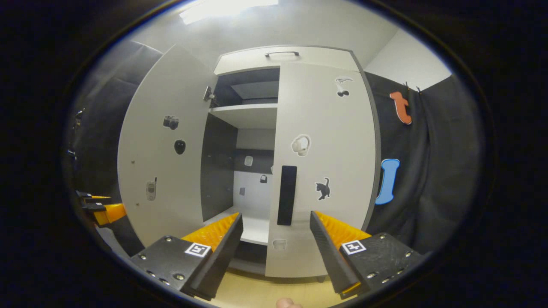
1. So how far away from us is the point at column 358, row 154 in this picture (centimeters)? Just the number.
29.9
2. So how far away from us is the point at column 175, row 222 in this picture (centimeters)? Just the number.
25.4
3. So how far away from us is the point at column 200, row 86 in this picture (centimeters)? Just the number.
31.6
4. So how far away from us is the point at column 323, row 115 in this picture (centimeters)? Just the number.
31.8
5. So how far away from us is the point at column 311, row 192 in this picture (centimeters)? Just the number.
31.5
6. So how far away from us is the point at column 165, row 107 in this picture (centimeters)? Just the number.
21.4
